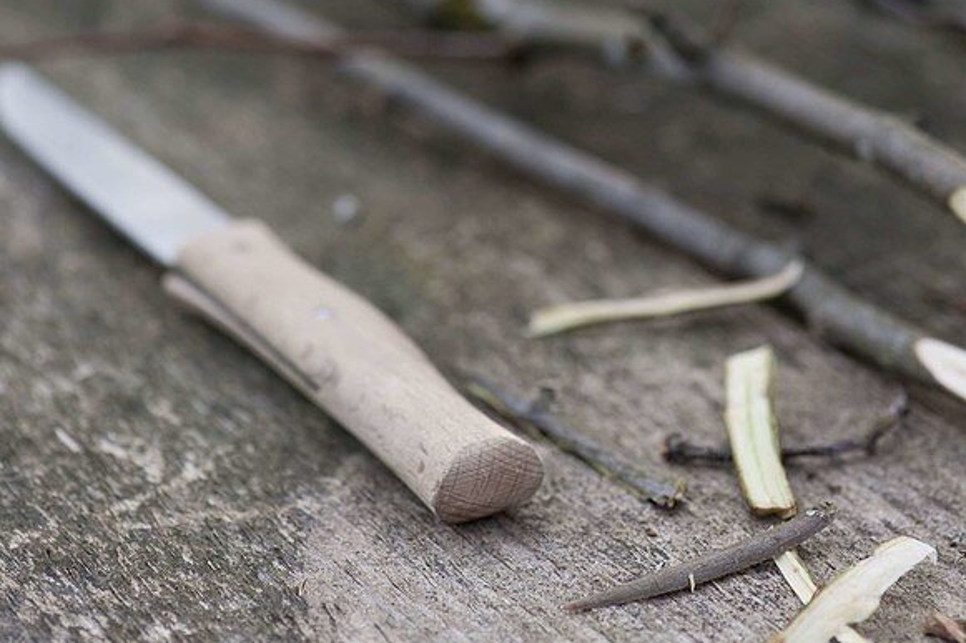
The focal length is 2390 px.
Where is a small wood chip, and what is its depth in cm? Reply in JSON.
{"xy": [660, 301], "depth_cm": 50.8}
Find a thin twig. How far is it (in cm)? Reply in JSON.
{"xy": [207, 44], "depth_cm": 57.1}
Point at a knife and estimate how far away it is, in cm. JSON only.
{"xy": [276, 304], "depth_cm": 47.7}
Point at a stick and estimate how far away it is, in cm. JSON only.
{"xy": [599, 24], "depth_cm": 56.8}
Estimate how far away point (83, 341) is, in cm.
49.4
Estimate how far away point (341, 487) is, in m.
0.46
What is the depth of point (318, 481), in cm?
45.8
